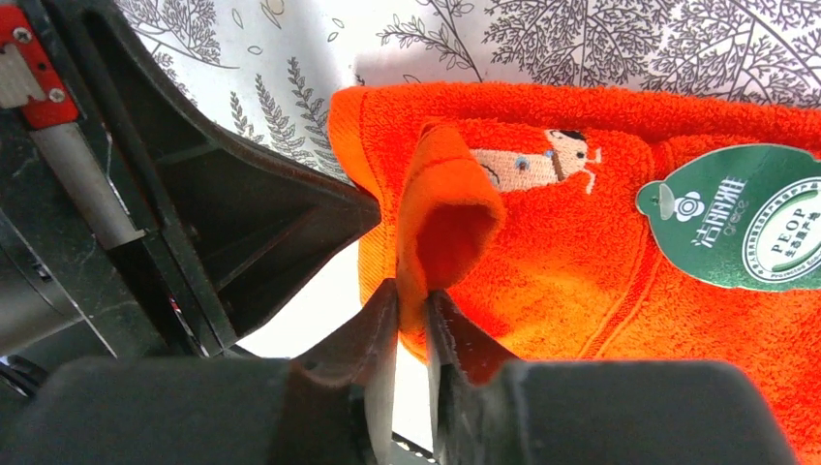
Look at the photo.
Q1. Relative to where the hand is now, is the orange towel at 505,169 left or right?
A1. I'd say right.

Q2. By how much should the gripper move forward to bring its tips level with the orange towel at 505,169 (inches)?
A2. Roughly 0.5 in ahead of the tips.

